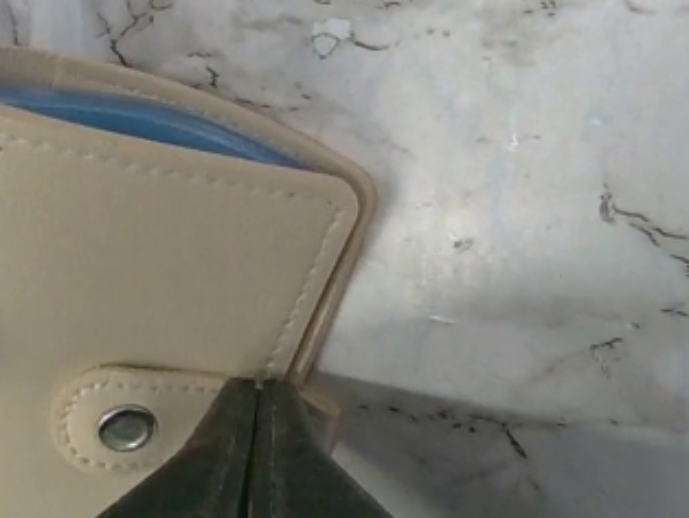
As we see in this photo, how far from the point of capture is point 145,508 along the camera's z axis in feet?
0.288

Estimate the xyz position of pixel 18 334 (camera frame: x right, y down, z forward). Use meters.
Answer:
(-0.050, 0.012, 0.130)

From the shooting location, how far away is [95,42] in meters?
0.166

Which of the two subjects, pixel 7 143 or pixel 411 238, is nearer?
pixel 7 143

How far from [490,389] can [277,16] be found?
0.224ft

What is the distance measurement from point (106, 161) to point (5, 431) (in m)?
0.052

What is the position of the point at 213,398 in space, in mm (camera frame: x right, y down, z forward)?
(-22, 23, 142)

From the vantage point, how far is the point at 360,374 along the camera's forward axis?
0.146 metres

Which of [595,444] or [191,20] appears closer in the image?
[595,444]

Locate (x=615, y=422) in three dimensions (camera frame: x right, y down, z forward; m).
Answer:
(0.038, 0.023, 0.122)

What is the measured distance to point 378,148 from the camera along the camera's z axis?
0.443 feet

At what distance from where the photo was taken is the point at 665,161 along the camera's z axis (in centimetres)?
11.2

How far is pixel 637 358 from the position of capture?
0.390 feet

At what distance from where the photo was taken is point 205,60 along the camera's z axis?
0.496 ft

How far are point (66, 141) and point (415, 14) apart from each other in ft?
0.174

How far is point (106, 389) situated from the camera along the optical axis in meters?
0.136

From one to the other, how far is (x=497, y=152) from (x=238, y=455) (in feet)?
0.183

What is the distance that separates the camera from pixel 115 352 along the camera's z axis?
0.443ft

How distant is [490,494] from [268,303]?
0.046m

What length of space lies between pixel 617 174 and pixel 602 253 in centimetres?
1.1
